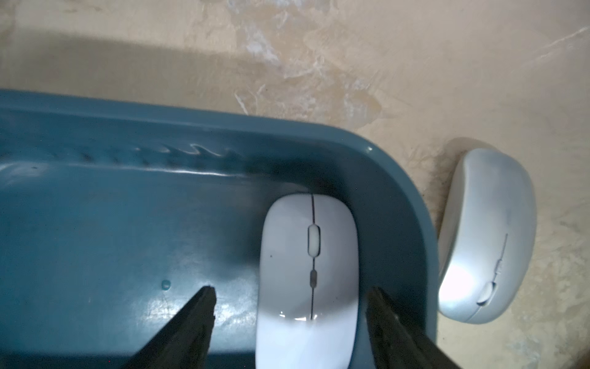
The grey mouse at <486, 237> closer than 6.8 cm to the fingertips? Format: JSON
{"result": false}
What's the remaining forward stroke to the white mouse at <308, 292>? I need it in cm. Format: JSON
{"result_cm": 1}
